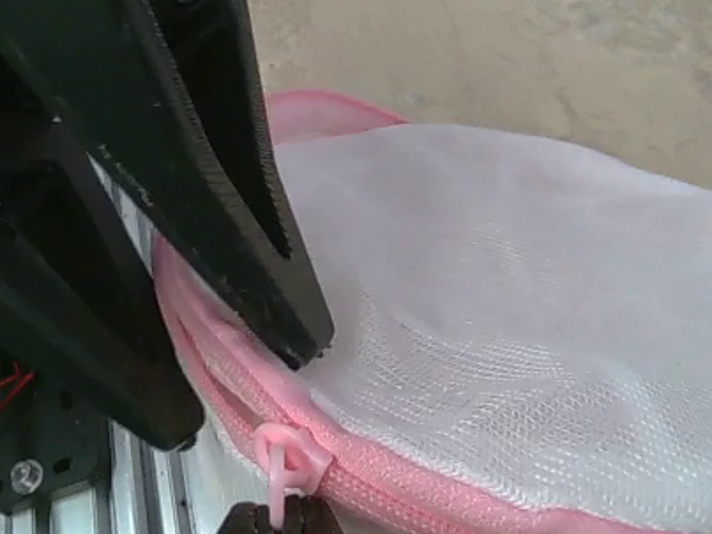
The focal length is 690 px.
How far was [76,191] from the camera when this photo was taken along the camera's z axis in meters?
0.131

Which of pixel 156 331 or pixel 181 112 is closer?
pixel 181 112

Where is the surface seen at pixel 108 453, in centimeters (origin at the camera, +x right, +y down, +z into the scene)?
(-11.0, 8.3, 29.4)

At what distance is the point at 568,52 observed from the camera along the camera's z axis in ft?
1.273

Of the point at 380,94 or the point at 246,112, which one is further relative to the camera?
the point at 380,94

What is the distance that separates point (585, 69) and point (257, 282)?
32.6cm

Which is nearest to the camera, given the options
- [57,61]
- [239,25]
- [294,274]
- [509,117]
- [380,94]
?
[57,61]

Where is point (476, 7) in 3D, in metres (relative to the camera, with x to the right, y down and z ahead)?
(0.069, -0.152, 0.425)

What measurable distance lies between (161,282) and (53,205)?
27mm

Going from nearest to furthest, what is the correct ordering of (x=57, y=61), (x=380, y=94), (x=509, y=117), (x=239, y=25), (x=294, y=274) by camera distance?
(x=57, y=61), (x=294, y=274), (x=239, y=25), (x=509, y=117), (x=380, y=94)

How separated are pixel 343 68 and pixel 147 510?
0.271m

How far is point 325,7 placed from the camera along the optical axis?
0.457m

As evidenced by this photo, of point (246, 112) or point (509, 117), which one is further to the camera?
point (509, 117)

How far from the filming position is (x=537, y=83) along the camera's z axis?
378 mm

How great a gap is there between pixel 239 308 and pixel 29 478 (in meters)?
0.242

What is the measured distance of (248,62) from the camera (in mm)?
126

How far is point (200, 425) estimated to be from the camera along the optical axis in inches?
4.55

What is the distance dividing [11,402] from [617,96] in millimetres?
332

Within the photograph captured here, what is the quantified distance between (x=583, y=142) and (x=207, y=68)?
0.858 ft

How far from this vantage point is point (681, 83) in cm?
35.9

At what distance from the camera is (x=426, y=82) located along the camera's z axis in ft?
1.302

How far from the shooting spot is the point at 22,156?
12.3cm

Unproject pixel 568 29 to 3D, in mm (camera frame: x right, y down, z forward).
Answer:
(114, -129, 398)
